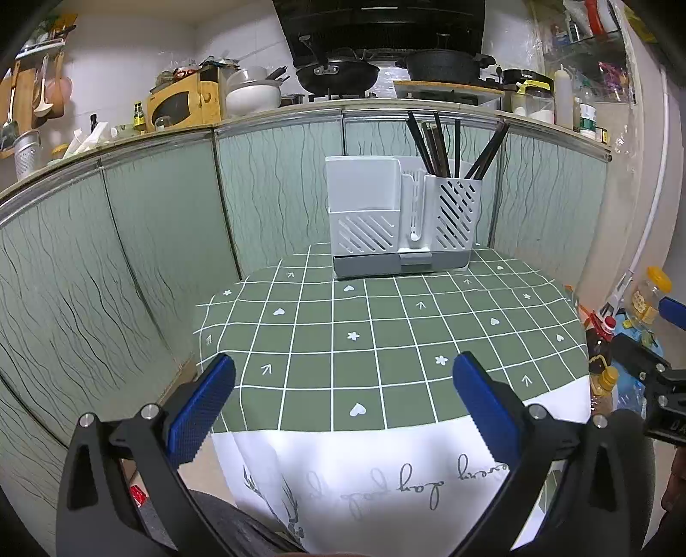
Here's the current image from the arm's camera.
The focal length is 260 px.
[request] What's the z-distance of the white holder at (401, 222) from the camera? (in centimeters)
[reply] 38.5 centimeters.
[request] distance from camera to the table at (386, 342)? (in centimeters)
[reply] 30.0 centimeters.
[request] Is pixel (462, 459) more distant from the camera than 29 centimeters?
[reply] No.
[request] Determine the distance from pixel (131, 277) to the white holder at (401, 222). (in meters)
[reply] 0.632 meters.
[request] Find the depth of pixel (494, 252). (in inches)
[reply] 19.2 inches.
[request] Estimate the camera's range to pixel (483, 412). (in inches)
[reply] 3.0 inches.
